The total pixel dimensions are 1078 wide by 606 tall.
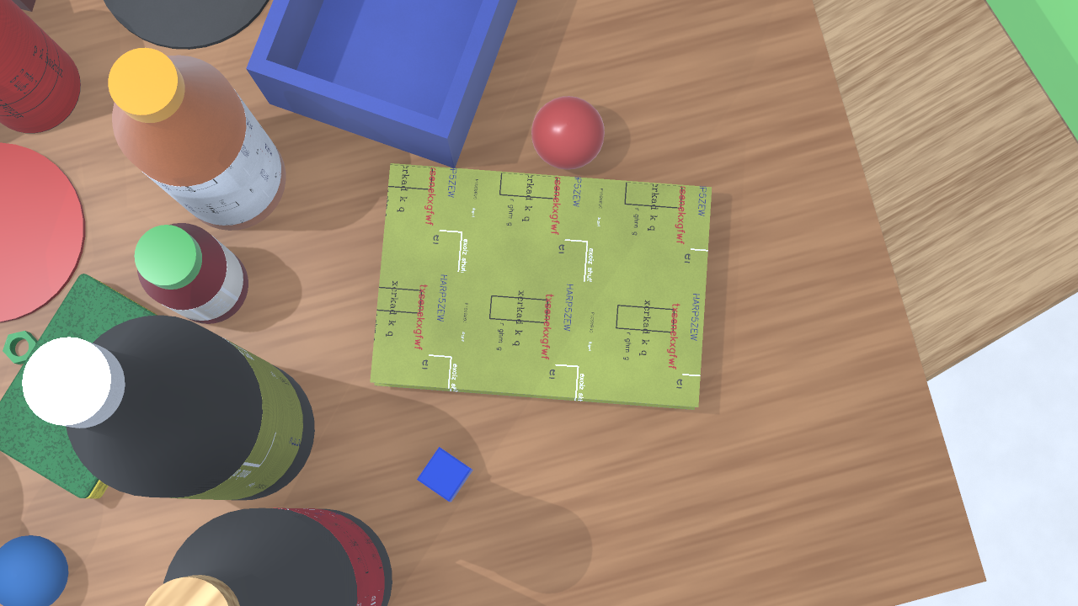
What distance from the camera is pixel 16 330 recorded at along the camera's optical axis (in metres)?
0.80

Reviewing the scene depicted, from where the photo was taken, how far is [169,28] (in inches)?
32.35

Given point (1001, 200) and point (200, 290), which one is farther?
point (1001, 200)

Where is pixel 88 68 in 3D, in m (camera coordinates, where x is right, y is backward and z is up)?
(-0.253, -0.823, 0.132)

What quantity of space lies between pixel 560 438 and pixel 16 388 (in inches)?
11.35

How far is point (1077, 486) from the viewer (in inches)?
56.40

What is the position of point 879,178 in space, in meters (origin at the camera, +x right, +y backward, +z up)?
(0.189, -0.814, 0.069)

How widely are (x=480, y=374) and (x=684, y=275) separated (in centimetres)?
12.1

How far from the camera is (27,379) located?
49.6cm

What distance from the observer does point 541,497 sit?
31.05 inches

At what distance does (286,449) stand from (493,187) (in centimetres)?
18.2

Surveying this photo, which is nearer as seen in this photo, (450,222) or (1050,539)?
(450,222)

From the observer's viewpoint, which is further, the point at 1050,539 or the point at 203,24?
the point at 1050,539

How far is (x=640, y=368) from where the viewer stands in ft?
2.55

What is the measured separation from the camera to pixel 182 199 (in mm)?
737

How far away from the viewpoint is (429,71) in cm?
81.9

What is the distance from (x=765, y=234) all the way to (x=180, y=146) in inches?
12.73

